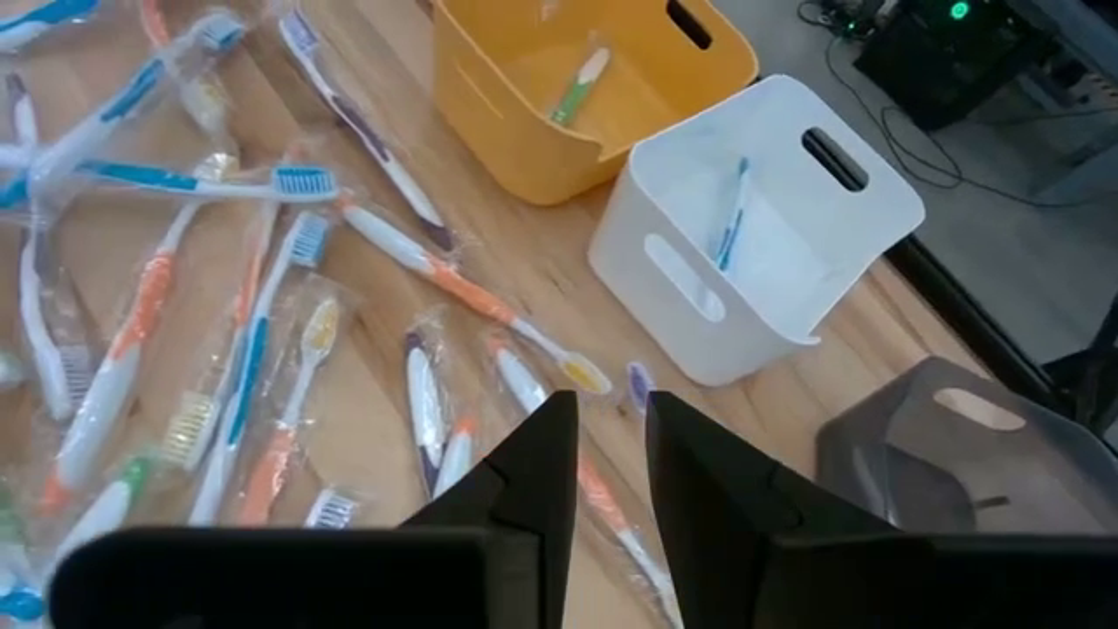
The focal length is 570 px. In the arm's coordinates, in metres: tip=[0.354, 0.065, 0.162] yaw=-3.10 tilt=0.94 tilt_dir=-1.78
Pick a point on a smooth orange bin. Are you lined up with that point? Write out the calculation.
Smooth orange bin: pixel (514, 49)
Spot straight below the gripper: (461, 550)
Error right in the image ≈ 0.005 m
Error up in the image ≈ 0.332 m
Image right, in the arm's axes = (cos(yaw), sin(yaw)) = (cos(-3.10), sin(-3.10)) = (-0.999, -0.042)
Image up, in the arm's axes = (-sin(yaw), cos(yaw)) = (0.042, -0.999)
Move = error right · image right + error up · image up = 0.005 · (-0.999, -0.042) + 0.332 · (0.042, -0.999) = (0.009, -0.332) m
Target = tip + move = (0.354, 0.065) + (0.009, -0.332) = (0.363, -0.267) m
Length of the move = √(0.009² + (-0.332)²) = 0.332 m
Lined up (within 0.02 m)? 0.332 ≥ 0.02, so no
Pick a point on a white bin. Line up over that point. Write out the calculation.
White bin: pixel (727, 320)
Spot straight below the gripper: (461, 550)
Error right in the image ≈ 0.117 m
Error up in the image ≈ 0.106 m
Image right, in the arm's axes = (cos(yaw), sin(yaw)) = (cos(-3.10), sin(-3.10)) = (-0.999, -0.042)
Image up, in the arm's axes = (-sin(yaw), cos(yaw)) = (0.042, -0.999)
Move = error right · image right + error up · image up = 0.117 · (-0.999, -0.042) + 0.106 · (0.042, -0.999) = (-0.112, -0.111) m
Target = tip + move = (0.354, 0.065) + (-0.112, -0.111) = (0.242, -0.046) m
Length of the move = √((-0.112)² + (-0.111)²) = 0.158 m
Lined up already (within 0.02 m)? 0.158 ≥ 0.02, so no
